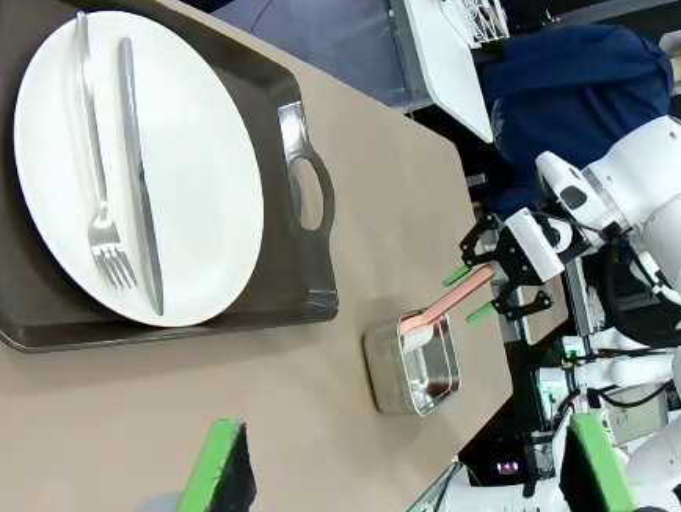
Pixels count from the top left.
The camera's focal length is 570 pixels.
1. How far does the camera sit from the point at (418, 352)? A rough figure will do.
80 cm
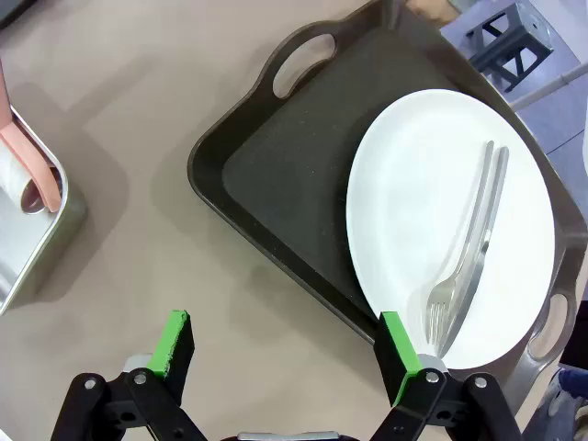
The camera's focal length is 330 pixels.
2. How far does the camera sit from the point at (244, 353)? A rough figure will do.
23 cm
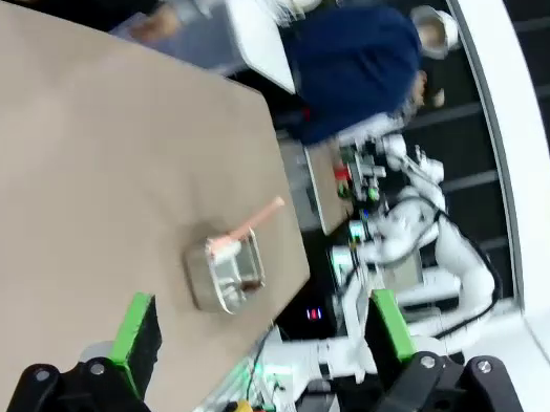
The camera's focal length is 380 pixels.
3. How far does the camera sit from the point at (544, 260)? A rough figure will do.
362 cm
